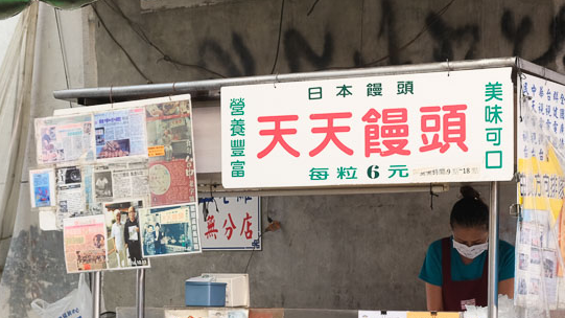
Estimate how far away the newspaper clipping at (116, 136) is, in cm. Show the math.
Edge pixels: (93, 133), (145, 133)
Physical span ≈ 27.3 cm
Span in the image = 145 - 93 = 52 px
Focal length ≈ 1100 px
Distance = focal length × physical span / span in the image = 1100 × 27.3 / 52 = 577.5 cm
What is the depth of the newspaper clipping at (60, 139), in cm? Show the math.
Edge pixels: (35, 139), (93, 139)
Physical span ≈ 31.3 cm
Span in the image = 93 - 35 = 58 px
Distance = focal length × physical span / span in the image = 1100 × 31.3 / 58 = 593.6 cm
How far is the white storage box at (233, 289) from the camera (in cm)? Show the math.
Edge pixels: (200, 278), (249, 278)
Physical span ≈ 25.7 cm
Span in the image = 249 - 200 = 49 px
Distance = focal length × physical span / span in the image = 1100 × 25.7 / 49 = 576.9 cm
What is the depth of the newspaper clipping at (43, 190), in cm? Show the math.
Edge pixels: (41, 168), (41, 208)
Physical span ≈ 21.7 cm
Span in the image = 208 - 168 = 40 px
Distance = focal length × physical span / span in the image = 1100 × 21.7 / 40 = 596.8 cm
